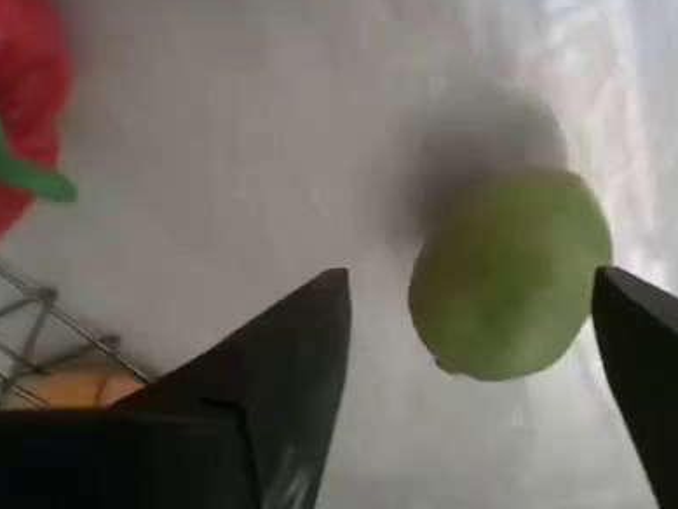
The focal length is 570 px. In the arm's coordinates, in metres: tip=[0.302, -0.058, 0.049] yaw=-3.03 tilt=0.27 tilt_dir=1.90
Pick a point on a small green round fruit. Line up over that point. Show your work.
Small green round fruit: pixel (509, 272)
Where the gripper would land: (441, 142)
Gap right in the picture ≈ 0.012 m
Gap up in the picture ≈ -0.009 m
Picture right, in the arm's axes = (cos(yaw), sin(yaw)) = (cos(-3.03), sin(-3.03)) = (-0.994, -0.111)
Picture up, in the arm's axes = (-sin(yaw), cos(yaw)) = (0.111, -0.994)
Move = gap right × picture right + gap up × picture up = 0.012 × (-0.994, -0.111) + (-0.009) × (0.111, -0.994) = (-0.013, 0.008) m
Goal = tip + move = (0.302, -0.058) + (-0.013, 0.008) = (0.289, -0.050) m
Length of the move = √((-0.013)² + 0.008²) = 0.015 m
Already lined up (within 0.02 m)? 0.015 < 0.02, so yes
